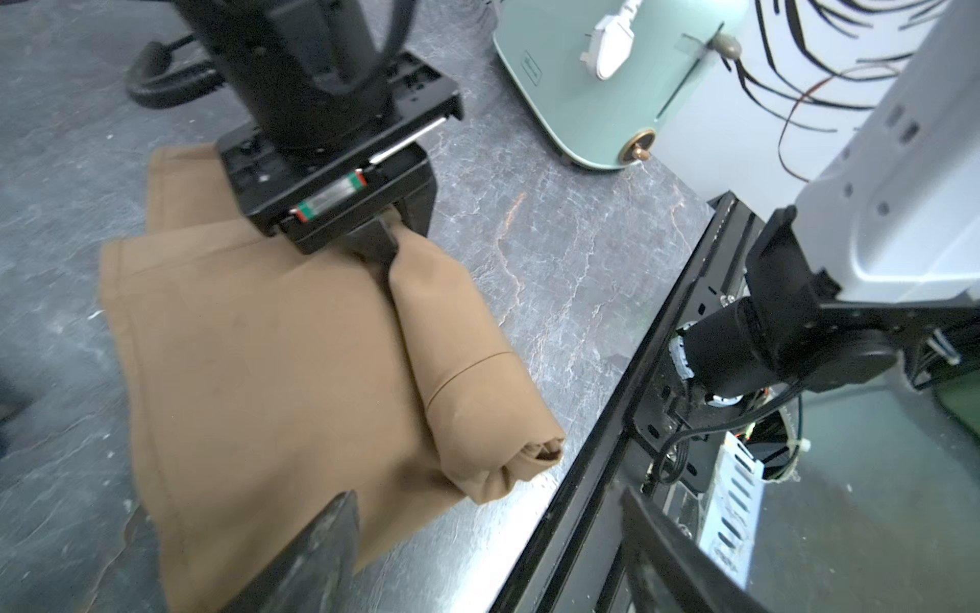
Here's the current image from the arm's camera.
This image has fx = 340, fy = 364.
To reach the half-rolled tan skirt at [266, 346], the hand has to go left.
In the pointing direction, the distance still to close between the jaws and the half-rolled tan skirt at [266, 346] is 0.089 metres.
